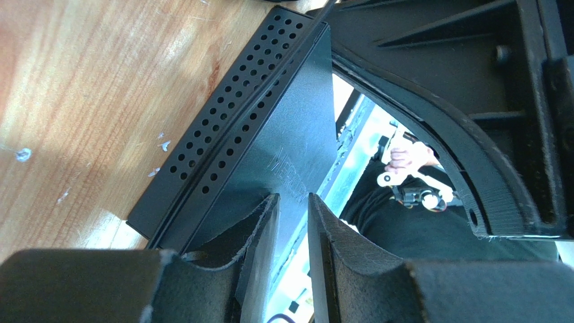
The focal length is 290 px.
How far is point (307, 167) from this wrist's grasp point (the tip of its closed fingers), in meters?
0.033

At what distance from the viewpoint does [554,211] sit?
0.262ft

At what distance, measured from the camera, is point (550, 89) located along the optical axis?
0.085 m

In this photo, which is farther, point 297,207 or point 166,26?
point 297,207

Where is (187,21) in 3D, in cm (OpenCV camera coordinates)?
(-3.0, -4.1, 8.4)

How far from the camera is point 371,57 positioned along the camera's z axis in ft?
0.397

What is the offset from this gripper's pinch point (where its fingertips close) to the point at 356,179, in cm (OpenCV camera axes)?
(17.5, 2.2, 62.5)

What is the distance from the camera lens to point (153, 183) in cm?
10.1

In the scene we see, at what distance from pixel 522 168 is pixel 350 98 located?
9.61 inches

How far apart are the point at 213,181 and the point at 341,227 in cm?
4.6

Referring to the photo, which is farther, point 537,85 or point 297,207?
point 297,207

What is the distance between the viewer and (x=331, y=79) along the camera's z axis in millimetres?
143

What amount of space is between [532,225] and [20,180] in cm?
13.2

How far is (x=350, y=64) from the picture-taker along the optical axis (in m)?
0.125

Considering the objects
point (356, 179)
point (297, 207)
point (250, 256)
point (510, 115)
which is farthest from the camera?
point (356, 179)

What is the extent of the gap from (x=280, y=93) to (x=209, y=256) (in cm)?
6.0

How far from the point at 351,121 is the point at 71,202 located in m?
0.311

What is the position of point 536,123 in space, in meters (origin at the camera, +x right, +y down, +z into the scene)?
(0.073, -0.012, 0.086)

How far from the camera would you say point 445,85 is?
0.109 m

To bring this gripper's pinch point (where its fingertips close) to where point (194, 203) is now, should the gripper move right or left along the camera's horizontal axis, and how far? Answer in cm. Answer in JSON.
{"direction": "left", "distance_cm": 3.2}

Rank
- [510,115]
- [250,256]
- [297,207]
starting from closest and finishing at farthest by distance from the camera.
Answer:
[250,256]
[510,115]
[297,207]

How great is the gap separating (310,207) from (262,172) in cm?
2.5

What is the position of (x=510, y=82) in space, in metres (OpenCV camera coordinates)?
(0.075, -0.028, 0.098)

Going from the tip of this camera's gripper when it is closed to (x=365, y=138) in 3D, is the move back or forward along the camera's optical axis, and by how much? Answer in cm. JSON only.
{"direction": "forward", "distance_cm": 40.0}

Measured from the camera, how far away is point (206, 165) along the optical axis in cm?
10.0

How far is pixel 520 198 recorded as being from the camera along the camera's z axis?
0.085 metres

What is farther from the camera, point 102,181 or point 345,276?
point 102,181
